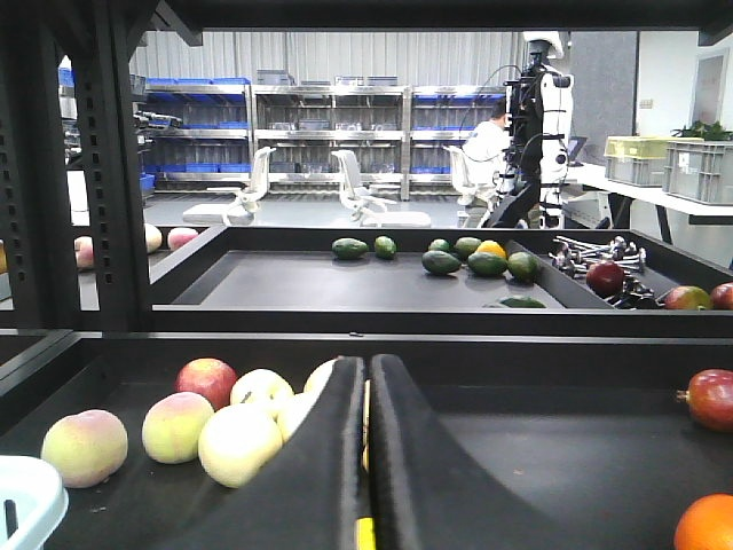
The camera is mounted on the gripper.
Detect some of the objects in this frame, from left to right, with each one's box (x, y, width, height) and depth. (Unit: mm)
1. red apple: [167, 227, 31, 24], 1512 mm
2. red apple: [175, 358, 62, 52], 700 mm
3. green avocado: [331, 237, 38, 23], 1484 mm
4. green avocado: [375, 236, 22, 24], 1499 mm
5. green avocado: [421, 250, 41, 25], 1351 mm
6. green avocado: [454, 237, 27, 23], 1472 mm
7. green avocado: [467, 252, 40, 25], 1347 mm
8. orange fruit: [475, 239, 32, 21], 1400 mm
9. white robot: [482, 31, 92, 197], 2310 mm
10. green avocado: [498, 294, 48, 14], 1034 mm
11. green avocado: [507, 251, 32, 32], 1296 mm
12. red apple: [585, 260, 40, 38], 1191 mm
13. red apple: [664, 285, 48, 26], 1034 mm
14. red apple: [678, 369, 55, 63], 677 mm
15. red apple: [710, 282, 23, 27], 1040 mm

